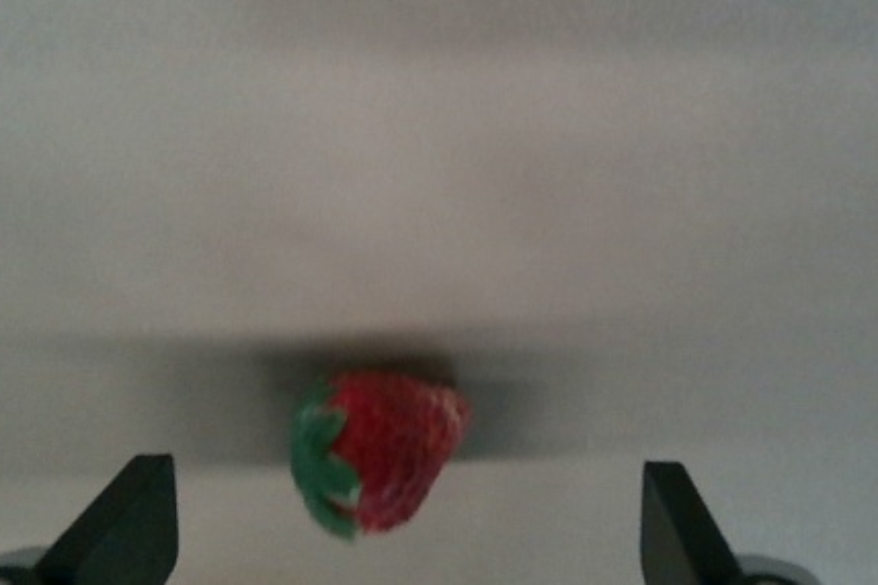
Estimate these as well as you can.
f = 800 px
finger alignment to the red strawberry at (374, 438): 7 mm left, 13 mm up.
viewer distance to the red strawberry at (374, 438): 151 mm.
